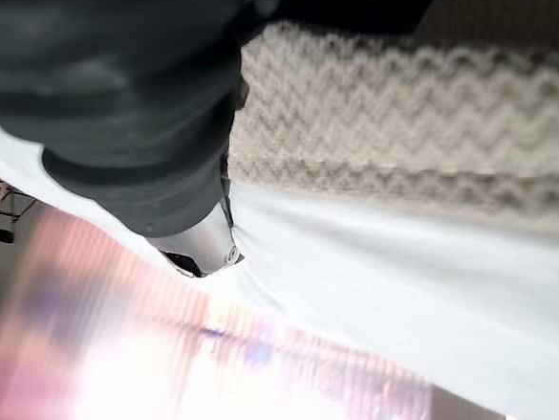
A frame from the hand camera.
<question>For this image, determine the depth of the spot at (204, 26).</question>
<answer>The spot at (204, 26) lies at roughly 2.1 inches from the camera.</answer>
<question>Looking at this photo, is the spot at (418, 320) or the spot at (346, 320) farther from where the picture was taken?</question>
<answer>Of the spot at (418, 320) and the spot at (346, 320), the more distant from the viewpoint is the spot at (346, 320).</answer>
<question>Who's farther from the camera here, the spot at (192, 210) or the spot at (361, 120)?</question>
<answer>In terms of distance to the camera, between the spot at (192, 210) and the spot at (361, 120) the larger belongs to the spot at (192, 210).</answer>
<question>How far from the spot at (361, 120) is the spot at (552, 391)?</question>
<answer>As the crow flies, the spot at (552, 391) to the spot at (361, 120) is 5.1 inches.</answer>
